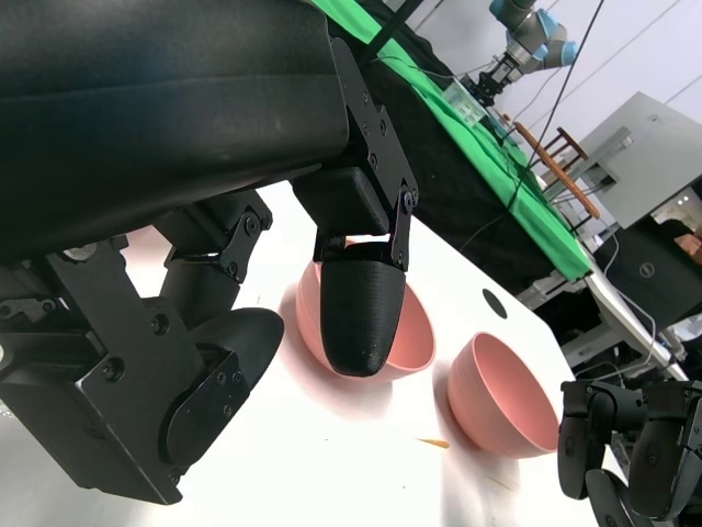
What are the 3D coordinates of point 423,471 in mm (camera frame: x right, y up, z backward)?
(49, -153, -318)

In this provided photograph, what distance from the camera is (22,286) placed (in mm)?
67

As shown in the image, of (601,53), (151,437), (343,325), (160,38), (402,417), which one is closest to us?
(160,38)

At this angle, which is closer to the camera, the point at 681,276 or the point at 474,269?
the point at 474,269

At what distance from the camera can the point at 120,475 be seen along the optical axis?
0.264 ft

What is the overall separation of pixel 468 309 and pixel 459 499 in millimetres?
299

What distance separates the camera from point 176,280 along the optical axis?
0.126m

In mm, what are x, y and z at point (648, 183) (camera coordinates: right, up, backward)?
(952, 260, -1405)

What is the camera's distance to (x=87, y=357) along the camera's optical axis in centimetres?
7.2

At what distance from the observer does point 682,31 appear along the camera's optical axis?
1970 millimetres

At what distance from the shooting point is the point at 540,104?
6.904 ft

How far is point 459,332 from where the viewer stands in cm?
52.1

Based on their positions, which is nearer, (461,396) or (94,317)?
(94,317)

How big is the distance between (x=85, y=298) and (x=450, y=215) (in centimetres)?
103.0

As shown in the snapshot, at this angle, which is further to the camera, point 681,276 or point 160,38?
point 681,276

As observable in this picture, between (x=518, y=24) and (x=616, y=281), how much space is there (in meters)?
0.893

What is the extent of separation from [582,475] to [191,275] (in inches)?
10.31

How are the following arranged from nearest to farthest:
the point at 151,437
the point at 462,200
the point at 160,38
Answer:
1. the point at 160,38
2. the point at 151,437
3. the point at 462,200

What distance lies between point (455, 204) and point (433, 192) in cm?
6.4

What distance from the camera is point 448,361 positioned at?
0.453 meters

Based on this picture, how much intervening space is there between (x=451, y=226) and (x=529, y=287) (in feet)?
1.016

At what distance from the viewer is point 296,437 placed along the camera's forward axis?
0.851ft

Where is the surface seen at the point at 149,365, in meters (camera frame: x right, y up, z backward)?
(-0.039, -0.019, -0.082)
